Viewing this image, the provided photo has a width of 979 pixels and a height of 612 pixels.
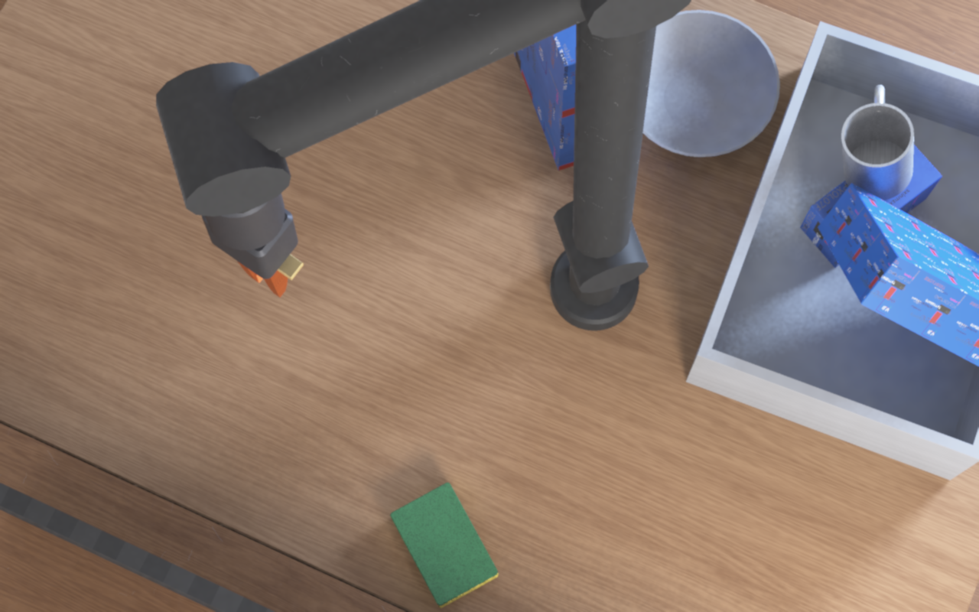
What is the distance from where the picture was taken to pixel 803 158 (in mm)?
1821

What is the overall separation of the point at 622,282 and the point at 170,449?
20.75 inches

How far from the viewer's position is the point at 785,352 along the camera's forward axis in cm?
176.0

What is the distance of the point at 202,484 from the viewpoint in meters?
1.736

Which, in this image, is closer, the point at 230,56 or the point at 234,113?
the point at 234,113

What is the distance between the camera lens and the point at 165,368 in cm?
177.2

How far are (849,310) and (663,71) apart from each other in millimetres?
347

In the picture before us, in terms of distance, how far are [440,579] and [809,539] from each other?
39.5cm

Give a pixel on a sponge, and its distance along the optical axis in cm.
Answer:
(444, 545), 168.4 cm

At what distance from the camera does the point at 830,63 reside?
1795mm

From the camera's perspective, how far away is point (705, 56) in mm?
1853

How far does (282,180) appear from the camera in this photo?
3.611ft

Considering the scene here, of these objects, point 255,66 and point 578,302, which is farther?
point 255,66

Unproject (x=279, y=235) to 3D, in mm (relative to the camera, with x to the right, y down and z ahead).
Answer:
(-163, -55, 1248)

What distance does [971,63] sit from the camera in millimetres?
2787

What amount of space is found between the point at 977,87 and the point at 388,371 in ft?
2.317

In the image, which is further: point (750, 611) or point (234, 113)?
point (750, 611)

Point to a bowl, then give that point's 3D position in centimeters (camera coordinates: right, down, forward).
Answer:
(709, 85), at (25.3, -25.4, 184.7)

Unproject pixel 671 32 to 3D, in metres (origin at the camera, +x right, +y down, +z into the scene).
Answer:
(0.209, -0.313, 1.837)
